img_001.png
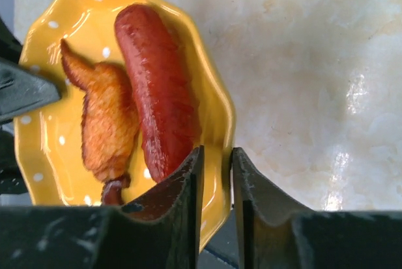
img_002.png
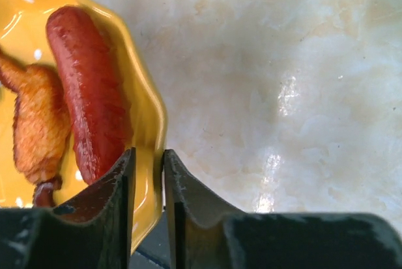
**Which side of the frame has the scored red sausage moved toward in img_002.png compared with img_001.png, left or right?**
Left.

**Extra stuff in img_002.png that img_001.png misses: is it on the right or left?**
Right.

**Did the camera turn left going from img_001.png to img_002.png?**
No.

